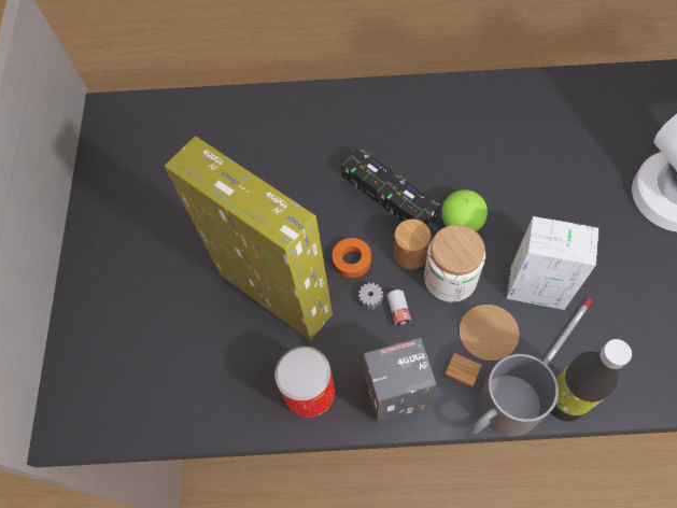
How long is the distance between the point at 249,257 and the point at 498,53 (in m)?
1.720

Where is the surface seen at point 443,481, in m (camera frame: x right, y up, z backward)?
(0.269, -0.581, -1.669)

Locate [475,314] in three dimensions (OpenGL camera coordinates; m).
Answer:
(0.211, -0.094, -1.009)

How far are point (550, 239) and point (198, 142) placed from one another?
47.5cm

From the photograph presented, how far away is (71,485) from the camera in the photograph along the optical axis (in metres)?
1.088

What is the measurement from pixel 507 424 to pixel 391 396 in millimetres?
171

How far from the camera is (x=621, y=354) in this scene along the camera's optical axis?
2.425ft

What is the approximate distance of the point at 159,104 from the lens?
122.6 cm

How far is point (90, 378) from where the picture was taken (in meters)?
1.002

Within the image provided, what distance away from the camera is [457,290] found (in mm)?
977

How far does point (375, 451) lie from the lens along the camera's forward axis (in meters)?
1.711

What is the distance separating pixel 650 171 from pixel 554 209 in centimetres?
16.5

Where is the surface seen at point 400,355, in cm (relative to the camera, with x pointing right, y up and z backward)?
(8.2, -13.3, -86.0)

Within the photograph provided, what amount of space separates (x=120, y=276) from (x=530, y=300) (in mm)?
652

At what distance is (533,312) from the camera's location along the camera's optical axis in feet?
3.313

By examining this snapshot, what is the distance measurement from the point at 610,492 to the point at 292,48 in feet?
5.637

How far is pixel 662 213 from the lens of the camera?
1.036 meters

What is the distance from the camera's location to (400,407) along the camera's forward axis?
902 millimetres
